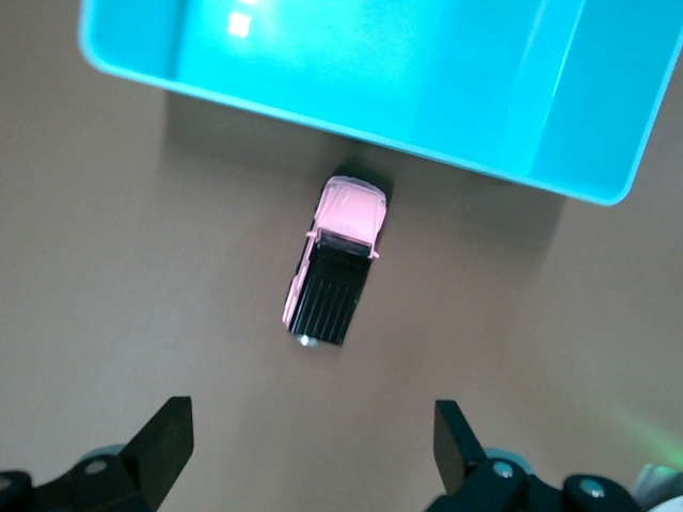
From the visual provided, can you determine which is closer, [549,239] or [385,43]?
[385,43]

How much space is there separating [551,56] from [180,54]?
0.28 metres

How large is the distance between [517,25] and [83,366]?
0.44 m

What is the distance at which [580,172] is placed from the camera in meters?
0.30

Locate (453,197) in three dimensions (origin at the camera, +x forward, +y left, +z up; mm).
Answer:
(343, -90, 50)

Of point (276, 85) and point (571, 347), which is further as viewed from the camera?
point (571, 347)

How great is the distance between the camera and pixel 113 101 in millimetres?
301

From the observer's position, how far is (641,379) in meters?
0.40

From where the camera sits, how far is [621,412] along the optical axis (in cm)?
40.8

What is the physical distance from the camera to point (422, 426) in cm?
38.5

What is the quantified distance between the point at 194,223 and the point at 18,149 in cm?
13.5

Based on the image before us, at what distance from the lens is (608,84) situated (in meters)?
0.29

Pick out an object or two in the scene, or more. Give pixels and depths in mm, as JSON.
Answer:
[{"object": "bin", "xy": [447, 106], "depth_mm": 326}, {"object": "jeep", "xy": [333, 262], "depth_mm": 310}]

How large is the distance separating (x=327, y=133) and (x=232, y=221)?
102 millimetres

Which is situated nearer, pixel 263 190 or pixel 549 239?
pixel 263 190

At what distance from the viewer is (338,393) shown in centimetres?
36.8

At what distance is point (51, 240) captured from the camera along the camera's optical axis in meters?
0.32

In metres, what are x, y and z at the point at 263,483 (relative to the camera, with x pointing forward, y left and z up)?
(0.378, 0.075, -0.209)
